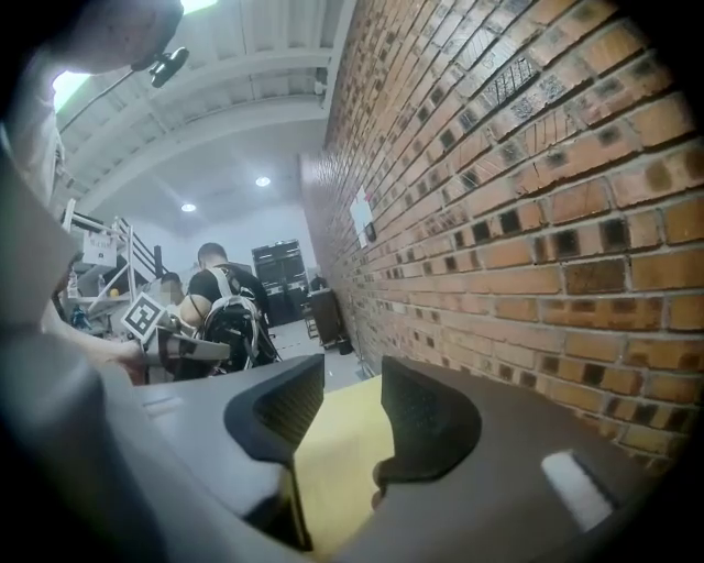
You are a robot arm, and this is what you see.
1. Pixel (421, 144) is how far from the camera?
402 mm.
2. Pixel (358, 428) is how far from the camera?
416 mm.
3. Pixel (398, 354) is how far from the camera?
937 mm.
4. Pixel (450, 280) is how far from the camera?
458 mm.
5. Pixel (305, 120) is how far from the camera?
1036 mm.
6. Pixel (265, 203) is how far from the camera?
4934 mm.
